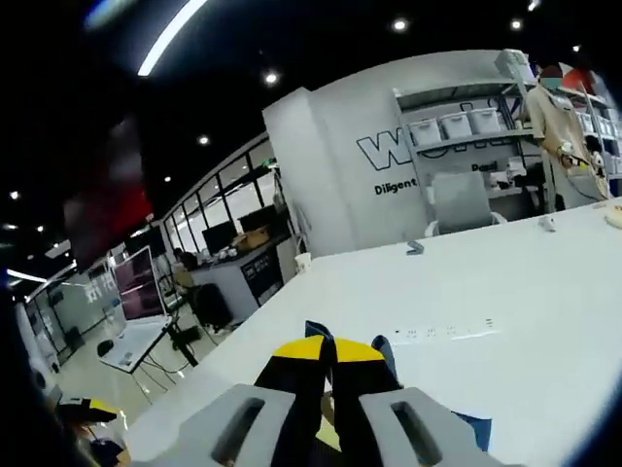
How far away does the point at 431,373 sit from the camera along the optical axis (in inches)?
10.42

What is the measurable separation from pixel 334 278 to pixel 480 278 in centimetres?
39.5

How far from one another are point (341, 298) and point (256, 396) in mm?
431

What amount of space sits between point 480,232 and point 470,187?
234 mm

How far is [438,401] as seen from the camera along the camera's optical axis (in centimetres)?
21.5

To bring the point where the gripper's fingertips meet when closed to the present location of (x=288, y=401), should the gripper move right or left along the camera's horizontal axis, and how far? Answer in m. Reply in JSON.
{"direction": "left", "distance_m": 0.023}

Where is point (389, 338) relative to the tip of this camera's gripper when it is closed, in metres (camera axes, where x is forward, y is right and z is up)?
(0.225, 0.117, -0.128)

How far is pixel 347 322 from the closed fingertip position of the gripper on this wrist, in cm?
30.4

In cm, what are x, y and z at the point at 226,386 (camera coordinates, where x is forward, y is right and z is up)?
(29.4, -18.5, -27.8)

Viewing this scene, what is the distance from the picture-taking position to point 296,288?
20.78 inches

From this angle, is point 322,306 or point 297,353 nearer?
point 297,353

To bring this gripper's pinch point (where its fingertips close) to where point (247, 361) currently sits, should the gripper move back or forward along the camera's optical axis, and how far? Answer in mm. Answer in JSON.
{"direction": "forward", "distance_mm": 220}

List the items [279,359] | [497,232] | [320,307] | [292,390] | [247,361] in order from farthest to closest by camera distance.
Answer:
[497,232] → [320,307] → [247,361] → [279,359] → [292,390]

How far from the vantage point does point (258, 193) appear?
2865 millimetres

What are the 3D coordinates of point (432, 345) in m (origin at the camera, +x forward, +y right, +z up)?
(0.310, 0.207, -0.193)

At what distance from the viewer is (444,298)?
39.7cm

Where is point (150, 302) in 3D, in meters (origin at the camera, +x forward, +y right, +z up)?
(0.521, -0.620, -0.211)

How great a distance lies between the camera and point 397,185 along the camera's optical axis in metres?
1.616

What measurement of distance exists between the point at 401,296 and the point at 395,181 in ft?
4.631

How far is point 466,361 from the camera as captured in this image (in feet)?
0.842

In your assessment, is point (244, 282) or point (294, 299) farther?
point (244, 282)

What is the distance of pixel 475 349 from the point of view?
10.53 inches

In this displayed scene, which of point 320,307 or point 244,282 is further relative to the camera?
point 244,282

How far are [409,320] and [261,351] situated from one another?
12.27 inches

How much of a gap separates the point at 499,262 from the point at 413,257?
0.279 meters

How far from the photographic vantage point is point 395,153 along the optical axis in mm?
1525

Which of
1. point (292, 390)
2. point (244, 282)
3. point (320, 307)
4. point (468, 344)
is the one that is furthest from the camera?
point (244, 282)
